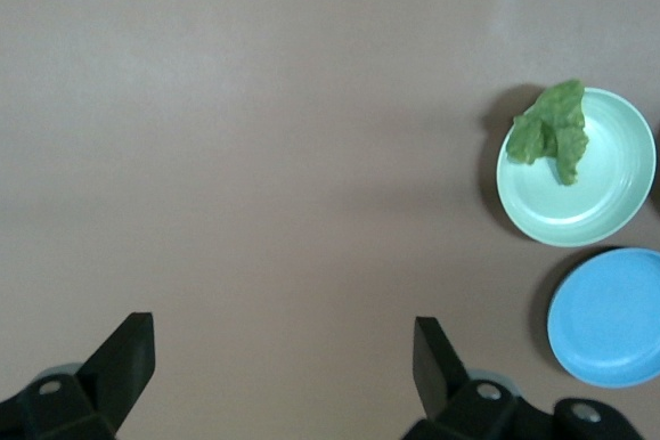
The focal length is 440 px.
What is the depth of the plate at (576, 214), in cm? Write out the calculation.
Real span: about 20.1 cm
Edge pixels: (506, 212), (651, 132)
Apparent span = sqrt((651 - 506)^2 + (212 - 132)^2) = 166 px
Depth = focal length * real span / apparent span = 440 * 20.1 / 166 = 53.3 cm
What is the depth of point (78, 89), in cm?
54.3
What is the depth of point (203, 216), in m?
0.573
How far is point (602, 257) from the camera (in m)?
0.569
